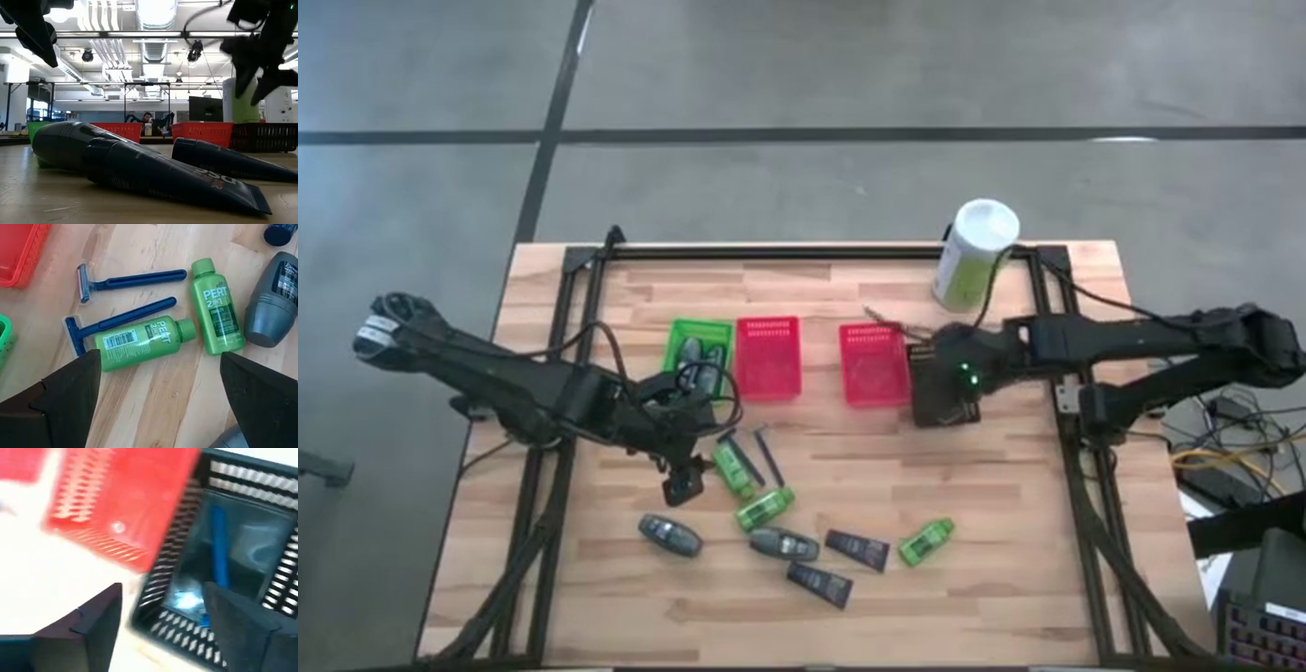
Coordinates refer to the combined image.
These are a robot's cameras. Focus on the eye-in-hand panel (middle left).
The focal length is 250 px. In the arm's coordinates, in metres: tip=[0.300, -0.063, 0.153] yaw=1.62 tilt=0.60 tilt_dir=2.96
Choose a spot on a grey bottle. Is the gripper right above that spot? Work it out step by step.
Grey bottle: at (274, 308)
Where the gripper would land: (128, 369)
Error right in the image ~ 0.134 m
Error up in the image ~ 0.056 m
Image right, in the arm's axes = (cos(yaw), sin(yaw)) = (cos(1.62), sin(1.62)) = (-0.049, 0.999)
Image up, in the arm's axes = (-sin(yaw), cos(yaw)) = (-0.999, -0.049)
Move = error right * image right + error up * image up = 0.134 * (-0.049, 0.999) + 0.056 * (-0.999, -0.049) = (-0.063, 0.131) m
New position = tip + move = (0.300, -0.063) + (-0.063, 0.131) = (0.237, 0.068) m
Length of the move = sqrt((-0.063)**2 + 0.131**2) = 0.145 m
Lined up (within 0.02 m)? 0.145 >= 0.02, so no
